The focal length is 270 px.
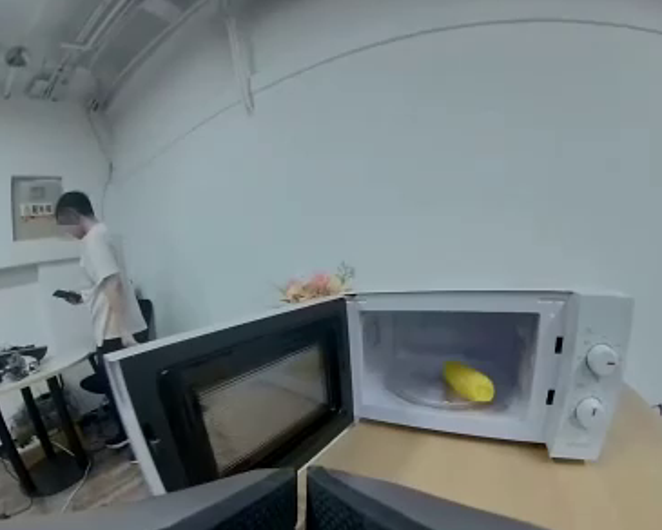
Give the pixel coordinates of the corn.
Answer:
(468,383)

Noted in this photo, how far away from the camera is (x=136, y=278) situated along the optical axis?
200.5cm

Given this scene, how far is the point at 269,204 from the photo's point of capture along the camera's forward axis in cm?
146.5

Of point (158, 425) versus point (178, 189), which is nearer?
point (158, 425)

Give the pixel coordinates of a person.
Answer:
(98, 304)

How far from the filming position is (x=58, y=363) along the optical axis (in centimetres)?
100.0

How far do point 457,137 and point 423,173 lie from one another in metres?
0.214

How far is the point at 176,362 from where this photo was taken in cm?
21.1

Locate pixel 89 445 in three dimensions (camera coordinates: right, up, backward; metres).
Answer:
(-1.721, -1.188, -1.224)

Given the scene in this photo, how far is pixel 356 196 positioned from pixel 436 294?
3.156ft

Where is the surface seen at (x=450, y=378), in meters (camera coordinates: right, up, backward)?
(0.231, -0.203, -0.469)

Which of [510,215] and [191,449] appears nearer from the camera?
[191,449]

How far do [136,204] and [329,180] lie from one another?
5.541ft

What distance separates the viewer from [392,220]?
122.4 cm

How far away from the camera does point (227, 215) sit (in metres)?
1.580

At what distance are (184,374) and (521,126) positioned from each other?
1405 millimetres

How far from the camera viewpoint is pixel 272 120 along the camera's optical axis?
1460 millimetres

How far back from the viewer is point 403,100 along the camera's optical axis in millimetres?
1206

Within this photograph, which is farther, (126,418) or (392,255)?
(392,255)
